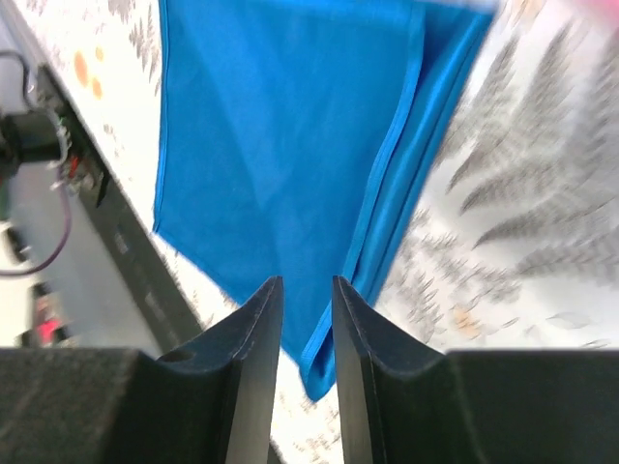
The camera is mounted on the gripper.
the point at (447, 257) distance from lens - 7.8 inches.
the point at (63, 121) distance from lens - 18.6 inches.
the point at (455, 156) distance from lens - 7.2 inches.
